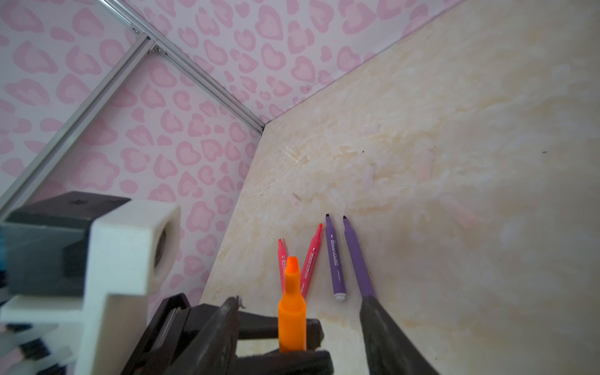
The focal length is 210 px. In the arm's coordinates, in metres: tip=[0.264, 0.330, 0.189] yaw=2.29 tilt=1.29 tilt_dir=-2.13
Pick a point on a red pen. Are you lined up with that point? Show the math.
Red pen: pixel (315, 244)
Where the gripper would land, going straight down: (435, 342)
Gap right in the picture ~ -0.123 m
Gap up in the picture ~ 0.129 m
Picture right, in the arm's axes = (cos(yaw), sin(yaw)) = (cos(2.29), sin(2.29)) = (-0.659, 0.752)
Picture up, in the arm's axes = (-sin(yaw), cos(yaw)) = (-0.752, -0.659)
Move = gap right * picture right + gap up * picture up = -0.123 * (-0.659, 0.752) + 0.129 * (-0.752, -0.659) = (-0.016, -0.178) m
Target = tip + move = (0.264, 0.330) + (-0.016, -0.178) = (0.248, 0.152) m
Distance to move = sqrt((-0.016)**2 + (-0.178)**2) = 0.179 m
Lined up (within 0.02 m)? 0.179 >= 0.02, so no
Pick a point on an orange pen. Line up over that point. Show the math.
Orange pen: pixel (292, 305)
Where the gripper would land, going straight down: (435, 342)
Gap right in the picture ~ -0.010 m
Gap up in the picture ~ 0.004 m
Picture right, in the arm's axes = (cos(yaw), sin(yaw)) = (cos(2.29), sin(2.29)) = (-0.659, 0.752)
Picture up, in the arm's axes = (-sin(yaw), cos(yaw)) = (-0.752, -0.659)
Move = gap right * picture right + gap up * picture up = -0.010 * (-0.659, 0.752) + 0.004 * (-0.752, -0.659) = (0.004, -0.010) m
Target = tip + move = (0.264, 0.330) + (0.004, -0.010) = (0.268, 0.320) m
Distance to move = sqrt(0.004**2 + (-0.010)**2) = 0.011 m
Lined up before moving (within 0.02 m)? 0.011 < 0.02, so yes
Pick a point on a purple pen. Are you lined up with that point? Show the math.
Purple pen: pixel (330, 231)
Where the gripper would land, going straight down: (435, 342)
Gap right in the picture ~ -0.093 m
Gap up in the picture ~ 0.140 m
Picture right, in the arm's axes = (cos(yaw), sin(yaw)) = (cos(2.29), sin(2.29)) = (-0.659, 0.752)
Picture up, in the arm's axes = (-sin(yaw), cos(yaw)) = (-0.752, -0.659)
Move = gap right * picture right + gap up * picture up = -0.093 * (-0.659, 0.752) + 0.140 * (-0.752, -0.659) = (-0.044, -0.162) m
Target = tip + move = (0.264, 0.330) + (-0.044, -0.162) = (0.220, 0.168) m
Distance to move = sqrt((-0.044)**2 + (-0.162)**2) = 0.168 m
Lined up (within 0.02 m)? 0.168 >= 0.02, so no
